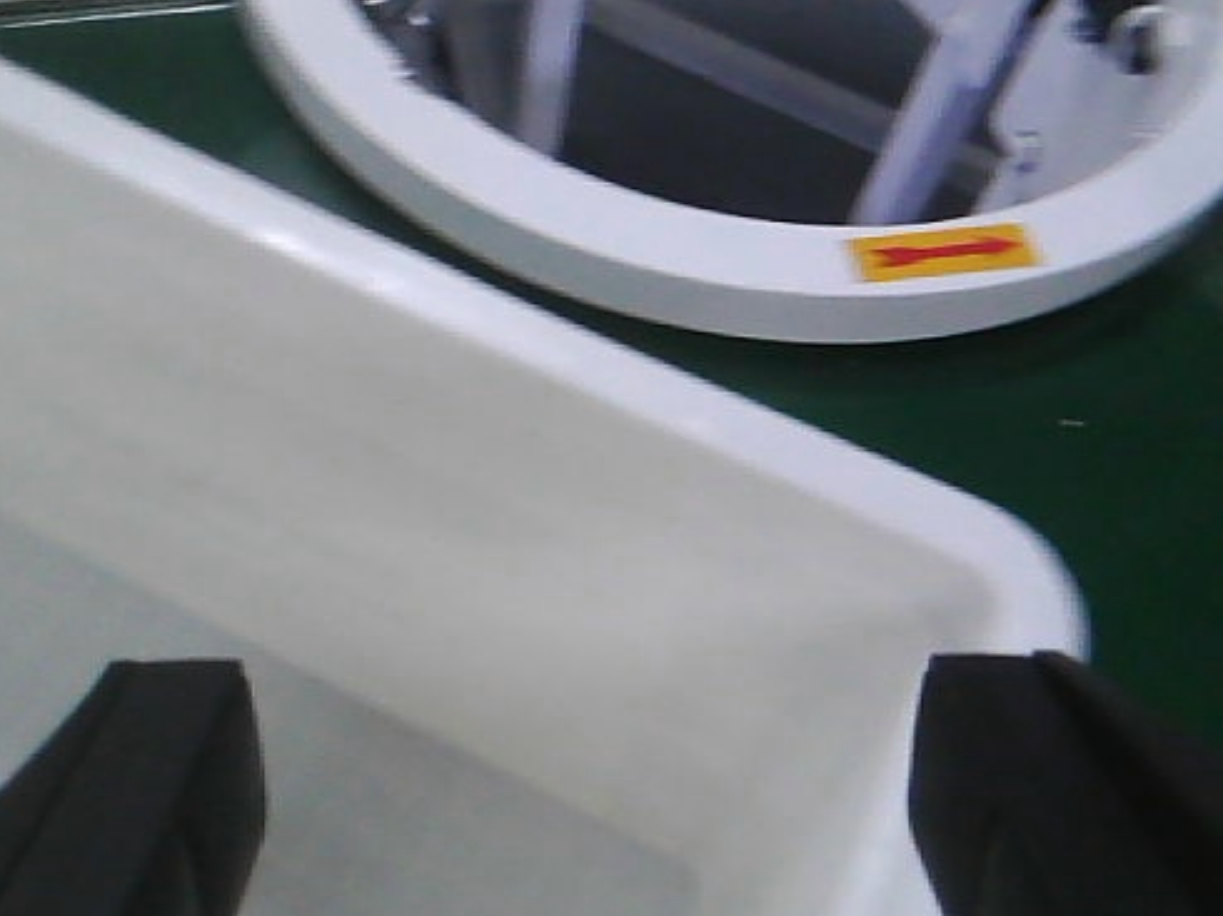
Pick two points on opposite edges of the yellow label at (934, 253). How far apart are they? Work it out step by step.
True span ≈ 8.0 cm
Edge pixels: (855, 261), (1037, 244)
Span in pixels = sqrt((1037 - 855)^2 + (261 - 244)^2) = 183 px
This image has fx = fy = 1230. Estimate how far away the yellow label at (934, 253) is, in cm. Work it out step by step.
Distance from the camera = focal length * true span / span in pixels = 1230 * 8.0 / 183 = 53.8 cm
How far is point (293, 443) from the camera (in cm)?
28.9
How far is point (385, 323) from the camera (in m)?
0.213
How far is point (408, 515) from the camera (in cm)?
29.5
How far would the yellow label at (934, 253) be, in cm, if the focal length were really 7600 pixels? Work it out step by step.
Distance from the camera = focal length * true span / span in pixels = 7600 * 8.0 / 183 = 332.2 cm
